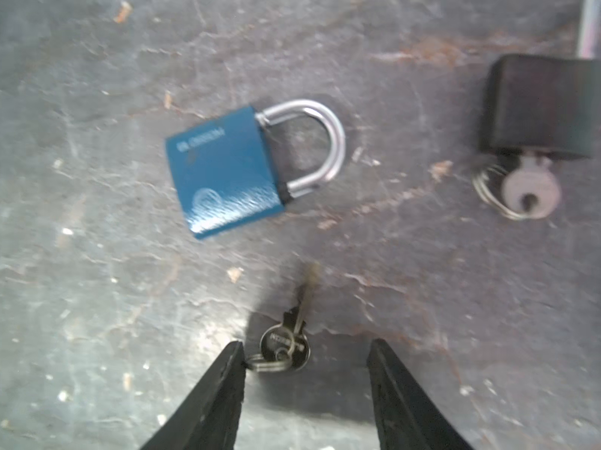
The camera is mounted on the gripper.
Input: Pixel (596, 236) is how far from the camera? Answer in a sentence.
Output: The depth at pixel (596, 236) is 87 mm.
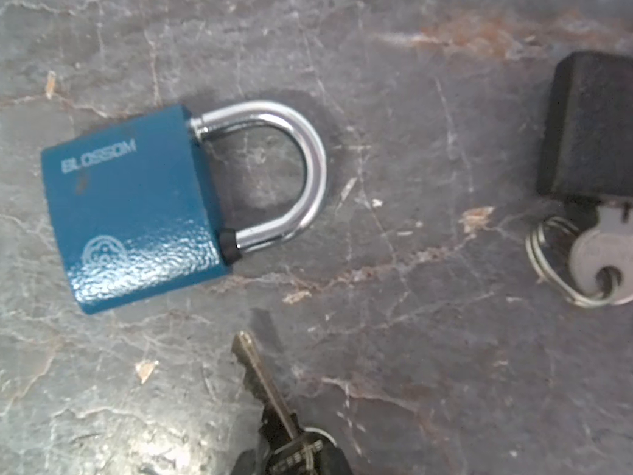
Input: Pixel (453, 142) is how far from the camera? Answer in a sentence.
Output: The depth at pixel (453, 142) is 100 mm.
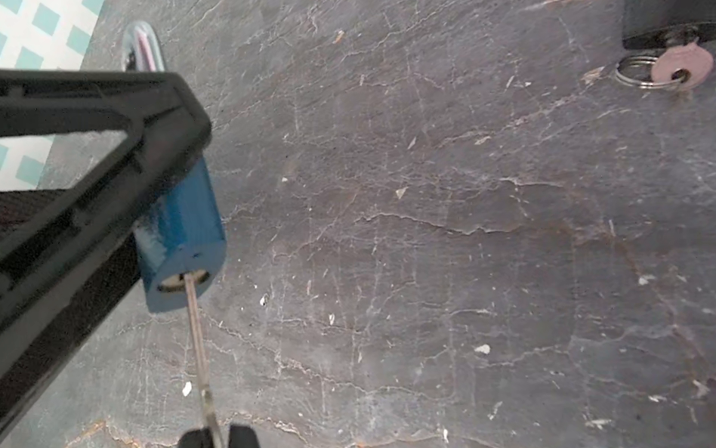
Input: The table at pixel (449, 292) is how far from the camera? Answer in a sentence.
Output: The depth at the table at pixel (449, 292) is 239 mm.
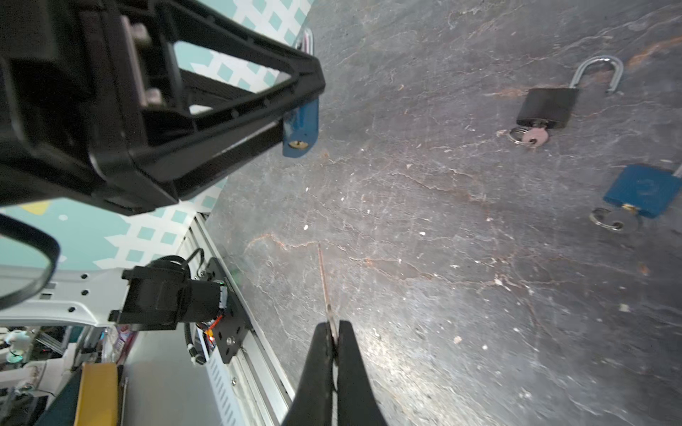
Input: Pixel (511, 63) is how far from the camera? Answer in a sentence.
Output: The depth at pixel (511, 63) is 235 mm.
